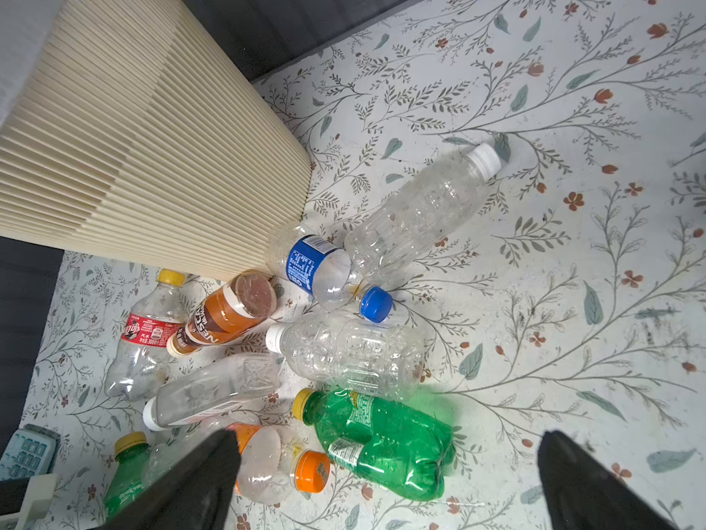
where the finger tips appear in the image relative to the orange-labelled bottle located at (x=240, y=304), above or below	below
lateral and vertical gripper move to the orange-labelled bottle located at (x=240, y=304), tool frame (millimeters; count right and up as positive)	-155, -93
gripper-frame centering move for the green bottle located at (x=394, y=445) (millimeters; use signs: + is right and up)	+6, -146
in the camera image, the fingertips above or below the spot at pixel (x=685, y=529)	above
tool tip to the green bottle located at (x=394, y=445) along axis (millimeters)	105
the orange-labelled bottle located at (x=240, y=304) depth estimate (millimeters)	333
